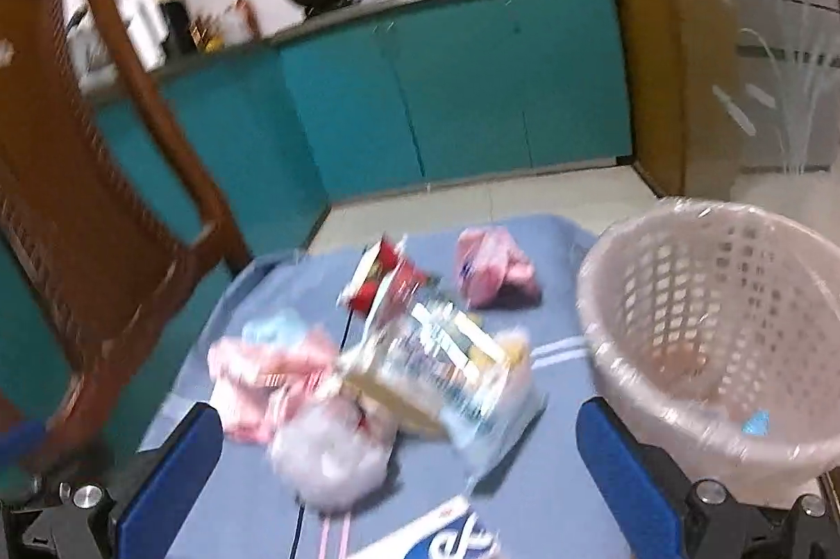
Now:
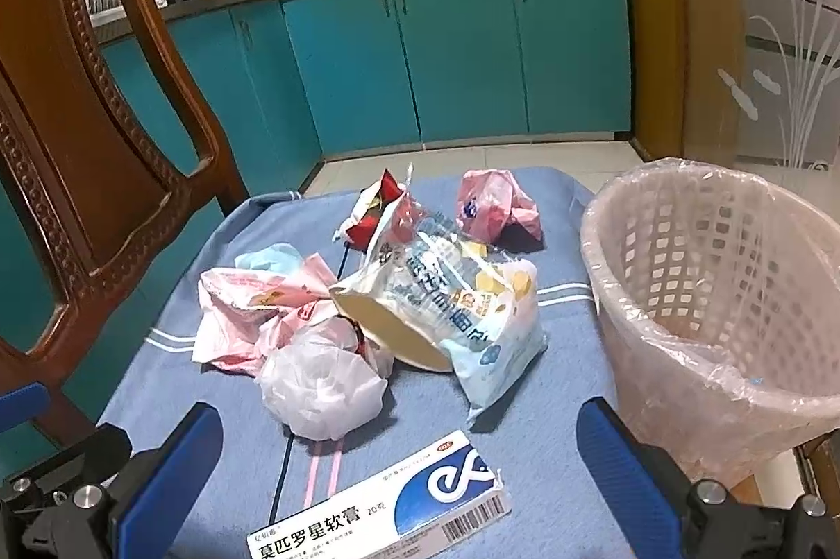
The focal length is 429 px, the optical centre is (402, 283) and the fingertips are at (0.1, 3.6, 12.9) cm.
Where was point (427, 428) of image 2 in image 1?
[429, 494]
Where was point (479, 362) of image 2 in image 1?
[476, 433]
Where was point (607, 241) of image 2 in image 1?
[604, 295]
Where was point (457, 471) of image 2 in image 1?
[457, 536]
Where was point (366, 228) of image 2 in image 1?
[365, 299]
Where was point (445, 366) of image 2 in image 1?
[443, 437]
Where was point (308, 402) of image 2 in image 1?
[316, 473]
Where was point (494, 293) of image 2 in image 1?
[487, 367]
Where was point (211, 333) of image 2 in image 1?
[222, 404]
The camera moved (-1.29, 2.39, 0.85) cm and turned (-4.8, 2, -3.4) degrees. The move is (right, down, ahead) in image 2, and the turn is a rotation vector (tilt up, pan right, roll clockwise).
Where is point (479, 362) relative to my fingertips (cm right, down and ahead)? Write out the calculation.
Same point in image 1: (476, 433)
Lens distortion: too large to triangulate
Depth by eye ≈ 22.5 cm
Right of the camera = (x − centre x) × depth / focal length = (479 − 402) × 22.5 / 429 = 4.0 cm
Down from the camera = (y − centre y) × depth / focal length = (362 − 283) × 22.5 / 429 = 4.1 cm
From the fingertips = (right, down, depth) − fingertips = (4.0, 4.1, 22.5) − (0.1, 3.6, 12.9) = (3.9, 0.5, 9.6) cm
Is that point where the fingertips would close? no
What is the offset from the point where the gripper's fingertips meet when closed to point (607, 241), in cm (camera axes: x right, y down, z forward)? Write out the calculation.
Same point in image 1: (604, 295)
Lens distortion: too large to triangulate
Depth by eye ≈ 30.0 cm
Right of the camera ≈ 15.7 cm
Down from the camera ≈ -3.2 cm
From the fingertips = (right, down, depth) − fingertips = (15.7, -3.2, 30.0) − (0.1, 3.6, 12.9) = (15.6, -6.8, 17.1) cm
Is that point where the fingertips would close? no
